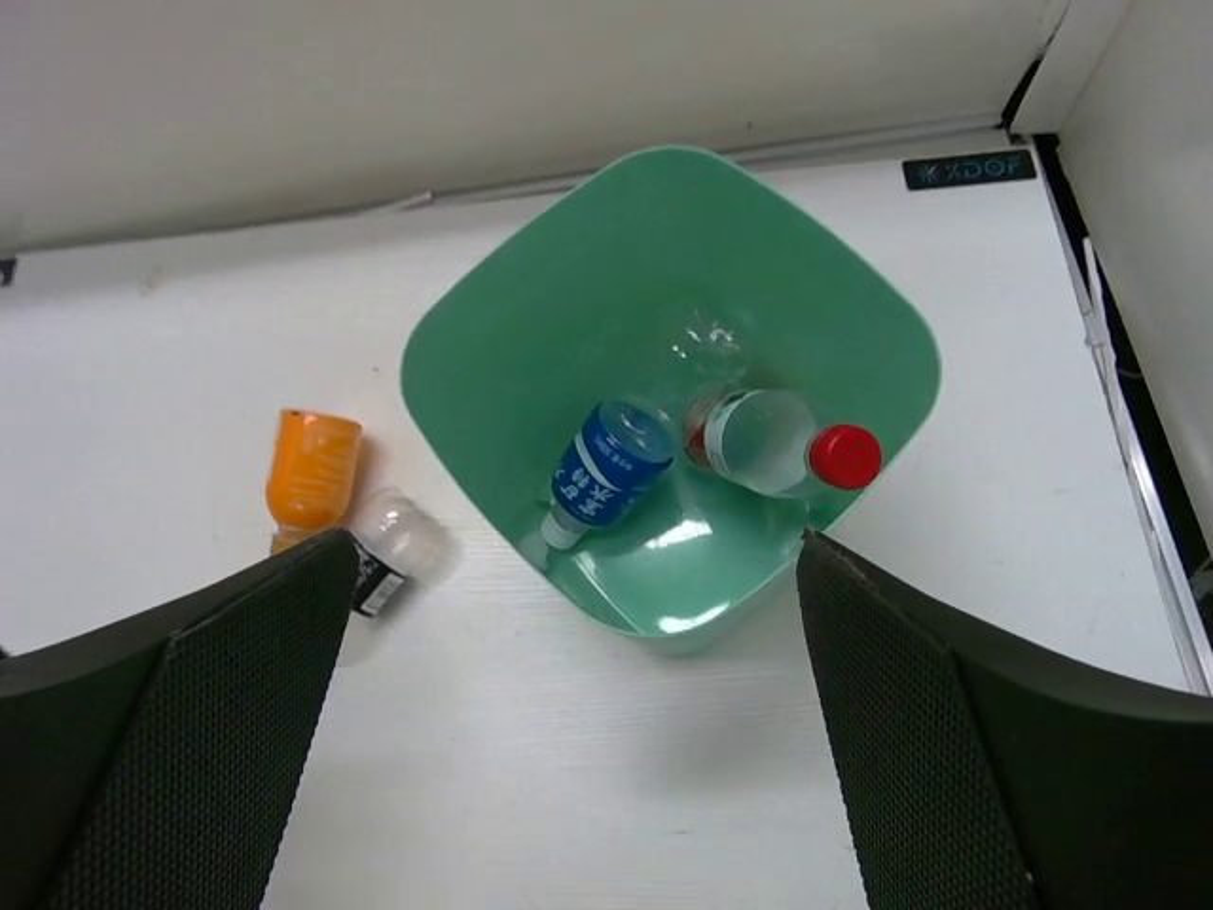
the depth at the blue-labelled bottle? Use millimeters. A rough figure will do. 474
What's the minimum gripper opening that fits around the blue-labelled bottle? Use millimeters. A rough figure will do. 57
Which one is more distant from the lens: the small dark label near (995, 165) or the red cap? small dark label
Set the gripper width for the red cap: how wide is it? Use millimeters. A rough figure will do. 33
